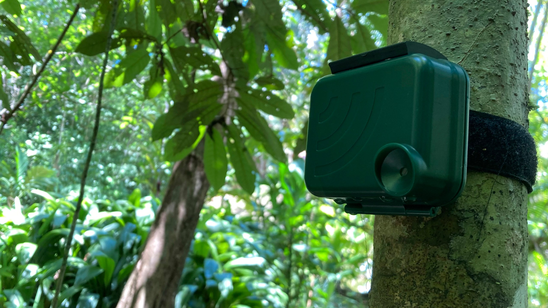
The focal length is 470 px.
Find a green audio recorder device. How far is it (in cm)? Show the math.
Pixel: (390, 132)
Edges: (346, 211), (436, 51)
Size in pixels = √((436 - 346)² + (211 - 51)²) = 184 px
Physical size ≈ 9.2 cm
Distance = focal length × physical size / size in pixels = 470 × 9.2 / 184 = 23.5 cm
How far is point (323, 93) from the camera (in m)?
0.27
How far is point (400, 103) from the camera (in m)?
0.23
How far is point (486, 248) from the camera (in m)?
0.24
